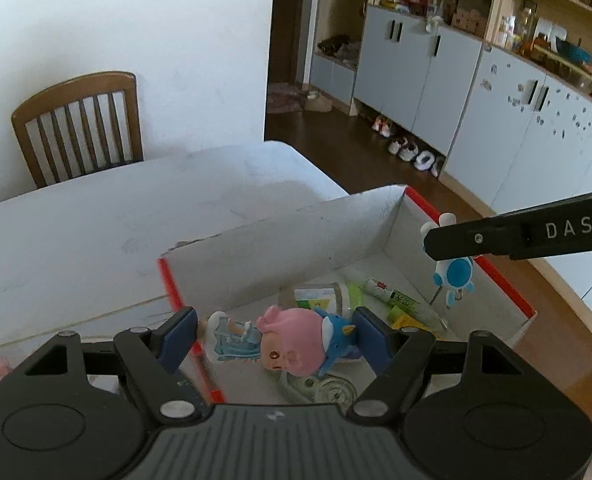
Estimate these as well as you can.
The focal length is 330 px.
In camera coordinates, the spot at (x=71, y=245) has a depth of thirty-seven centimetres.
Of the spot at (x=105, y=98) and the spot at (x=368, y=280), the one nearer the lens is the spot at (x=368, y=280).
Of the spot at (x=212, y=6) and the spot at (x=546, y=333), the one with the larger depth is the spot at (x=546, y=333).
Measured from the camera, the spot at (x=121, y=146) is one hundred four centimetres away.
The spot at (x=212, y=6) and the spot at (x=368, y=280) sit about one hundred five centimetres from each other.
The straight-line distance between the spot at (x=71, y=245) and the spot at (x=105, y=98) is eighty centimetres.
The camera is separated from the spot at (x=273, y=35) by two hundred fifty centimetres.
